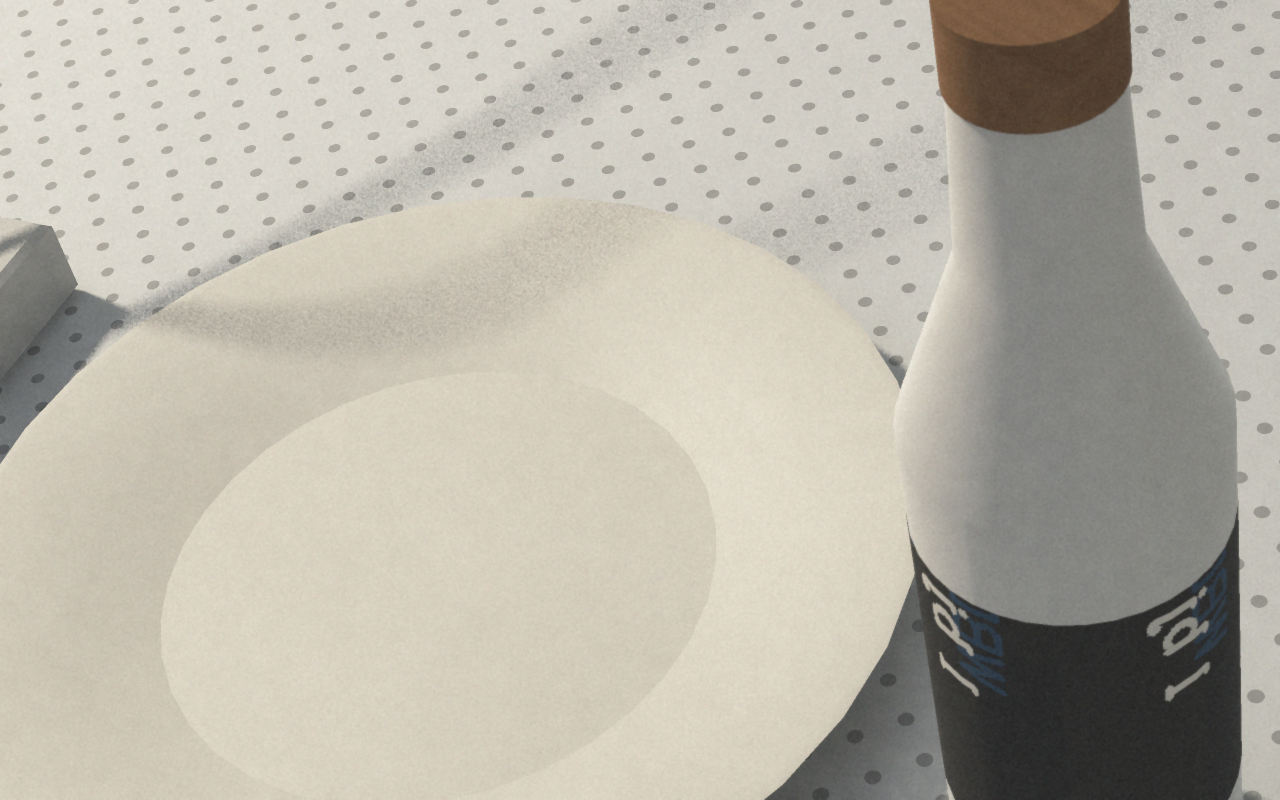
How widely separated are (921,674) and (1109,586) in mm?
155

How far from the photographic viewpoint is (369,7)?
0.817 meters

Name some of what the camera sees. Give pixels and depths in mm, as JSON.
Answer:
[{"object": "bottle", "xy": [1067, 440], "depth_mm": 419}]

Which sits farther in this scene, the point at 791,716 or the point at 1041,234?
the point at 791,716

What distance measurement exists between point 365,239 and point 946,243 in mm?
161

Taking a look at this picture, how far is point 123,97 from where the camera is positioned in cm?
80.5

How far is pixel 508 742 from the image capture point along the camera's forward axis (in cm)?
58.9

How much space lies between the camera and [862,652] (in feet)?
1.866

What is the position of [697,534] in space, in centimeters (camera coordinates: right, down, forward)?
(1.4, 3.3, 62.4)

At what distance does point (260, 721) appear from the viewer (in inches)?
23.87

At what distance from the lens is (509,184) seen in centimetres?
74.0

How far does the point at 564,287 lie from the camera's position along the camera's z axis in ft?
2.248

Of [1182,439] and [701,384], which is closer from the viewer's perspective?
[1182,439]

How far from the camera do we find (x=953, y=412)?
42.8cm

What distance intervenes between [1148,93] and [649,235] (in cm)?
15.2

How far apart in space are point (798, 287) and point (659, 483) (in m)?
0.065

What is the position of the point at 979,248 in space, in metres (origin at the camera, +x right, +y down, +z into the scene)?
(0.055, -0.024, 0.407)

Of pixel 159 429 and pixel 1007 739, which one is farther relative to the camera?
pixel 159 429
